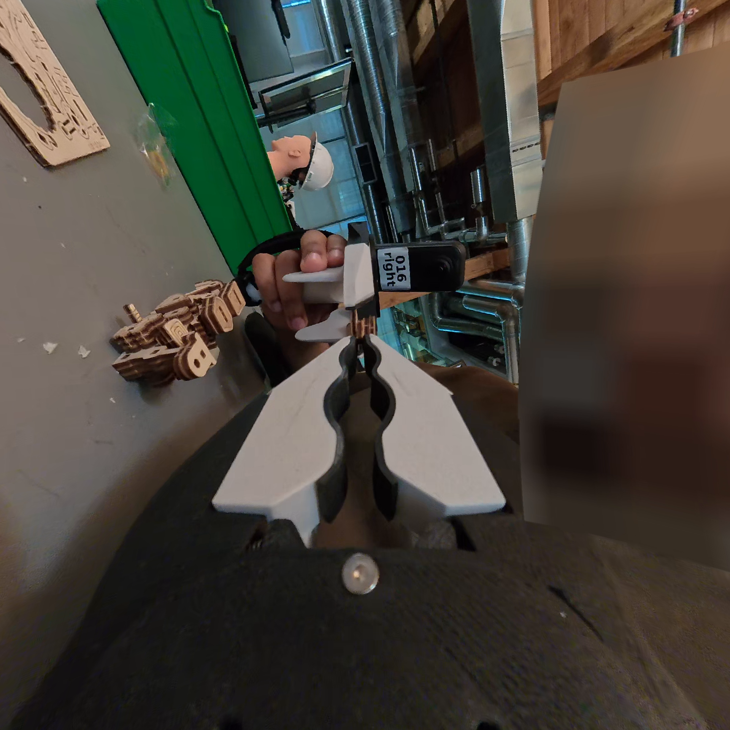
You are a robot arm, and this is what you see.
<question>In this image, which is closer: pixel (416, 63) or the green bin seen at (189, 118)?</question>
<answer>green bin seen at (189, 118)</answer>
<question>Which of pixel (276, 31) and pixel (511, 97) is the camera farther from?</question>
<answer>pixel (276, 31)</answer>
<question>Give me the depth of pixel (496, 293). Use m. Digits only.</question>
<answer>2.80</answer>
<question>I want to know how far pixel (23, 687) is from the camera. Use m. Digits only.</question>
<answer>0.07</answer>
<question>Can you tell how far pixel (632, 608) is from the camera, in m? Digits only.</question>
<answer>0.19</answer>
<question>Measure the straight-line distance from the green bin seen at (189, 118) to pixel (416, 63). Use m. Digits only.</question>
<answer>5.05</answer>
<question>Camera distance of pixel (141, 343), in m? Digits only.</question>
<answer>0.13</answer>
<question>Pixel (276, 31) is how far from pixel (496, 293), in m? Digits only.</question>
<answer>5.17</answer>
